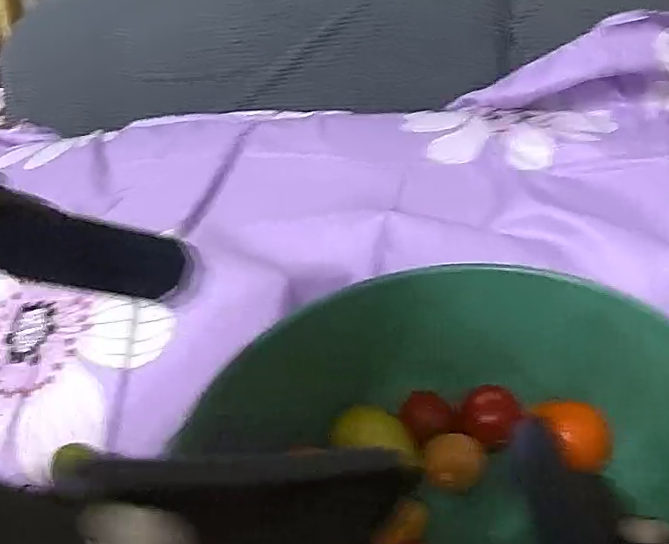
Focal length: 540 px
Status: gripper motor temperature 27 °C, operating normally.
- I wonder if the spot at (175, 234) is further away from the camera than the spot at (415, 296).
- Yes
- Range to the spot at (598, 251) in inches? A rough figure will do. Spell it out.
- Thirteen inches
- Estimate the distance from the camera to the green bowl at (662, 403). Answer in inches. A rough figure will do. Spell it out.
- Seven inches
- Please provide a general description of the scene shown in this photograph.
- A green bowl holding several round, fruit-like items in red, orange and yellow-green rests on a purple floral cloth. Dark parts, apparently belonging to a gripper, extend into the lower part of the view, and another dark object enters from the left. A dark grey surface is visible in the background.
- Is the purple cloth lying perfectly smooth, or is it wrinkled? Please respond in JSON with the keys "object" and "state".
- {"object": "purple cloth", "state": "wrinkled"}
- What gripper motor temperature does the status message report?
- The status message reports a gripper motor temperature of 27 °C.
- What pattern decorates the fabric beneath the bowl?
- The fabric is decorated with large flowers that have white petals.
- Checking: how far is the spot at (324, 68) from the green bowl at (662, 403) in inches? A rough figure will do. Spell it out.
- Twenty-one inches
